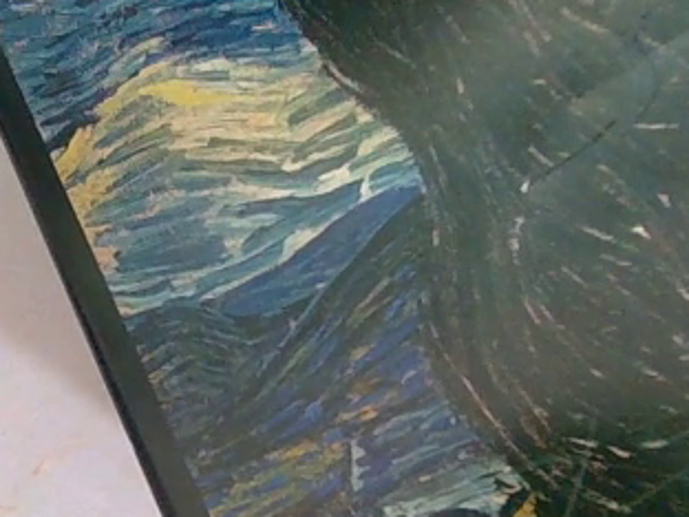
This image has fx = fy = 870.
camera depth of the surface at (338,18) (millimeters)	97
depth at the surface at (513,202) (millimeters)	89
the surface at (559,288) z distance from camera (millimeters)	86
camera depth of the surface at (568,230) (millimeters)	87
distance from camera to the surface at (447,264) (millimeters)	88
